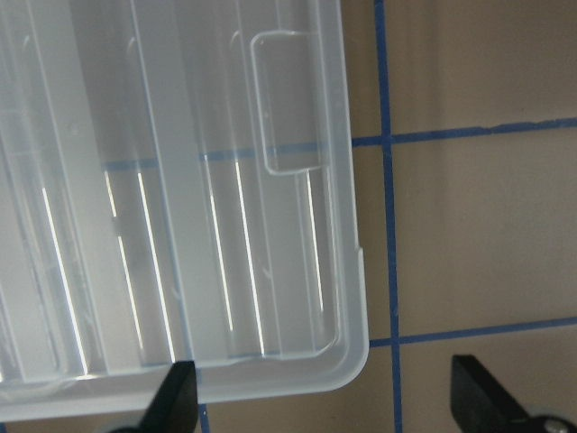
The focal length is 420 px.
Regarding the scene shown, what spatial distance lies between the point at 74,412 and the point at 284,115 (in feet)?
0.997

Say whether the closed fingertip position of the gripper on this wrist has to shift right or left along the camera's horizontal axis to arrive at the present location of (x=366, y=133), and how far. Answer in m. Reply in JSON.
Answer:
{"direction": "right", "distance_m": 0.070}

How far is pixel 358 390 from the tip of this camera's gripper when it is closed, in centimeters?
39.6

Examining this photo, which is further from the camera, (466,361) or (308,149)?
(308,149)

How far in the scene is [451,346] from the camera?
0.510 metres

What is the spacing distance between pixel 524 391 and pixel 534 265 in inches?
6.64

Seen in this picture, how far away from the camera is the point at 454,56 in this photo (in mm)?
438

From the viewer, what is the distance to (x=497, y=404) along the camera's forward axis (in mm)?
113

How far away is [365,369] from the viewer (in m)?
0.513

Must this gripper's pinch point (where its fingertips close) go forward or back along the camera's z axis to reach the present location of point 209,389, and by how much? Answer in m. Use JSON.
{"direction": "forward", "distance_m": 0.143}

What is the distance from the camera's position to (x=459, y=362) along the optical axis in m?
0.139

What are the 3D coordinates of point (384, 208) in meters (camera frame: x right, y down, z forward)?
(0.105, -0.009, 0.470)

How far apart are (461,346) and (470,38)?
1.157 ft

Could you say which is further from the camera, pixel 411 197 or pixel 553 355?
pixel 553 355

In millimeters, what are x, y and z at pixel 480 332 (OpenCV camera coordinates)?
(231, 140, 508)

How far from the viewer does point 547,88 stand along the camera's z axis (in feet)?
1.473

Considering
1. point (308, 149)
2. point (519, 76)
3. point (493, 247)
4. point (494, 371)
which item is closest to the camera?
point (308, 149)

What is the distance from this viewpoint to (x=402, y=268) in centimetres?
48.5

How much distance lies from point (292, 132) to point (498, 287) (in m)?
0.307

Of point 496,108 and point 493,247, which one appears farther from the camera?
point 493,247

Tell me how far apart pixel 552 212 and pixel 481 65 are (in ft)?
0.613

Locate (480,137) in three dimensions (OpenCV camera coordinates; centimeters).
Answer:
(20.8, -8.6, 45.7)

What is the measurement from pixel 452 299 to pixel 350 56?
0.300 m

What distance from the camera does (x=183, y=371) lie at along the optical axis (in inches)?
5.43

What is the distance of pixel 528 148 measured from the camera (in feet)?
1.515

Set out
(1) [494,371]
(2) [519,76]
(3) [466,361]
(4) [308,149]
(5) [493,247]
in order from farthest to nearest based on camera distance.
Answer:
1. (1) [494,371]
2. (5) [493,247]
3. (2) [519,76]
4. (4) [308,149]
5. (3) [466,361]

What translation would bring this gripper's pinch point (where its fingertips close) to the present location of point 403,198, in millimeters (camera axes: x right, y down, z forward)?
(114, -77, 308)
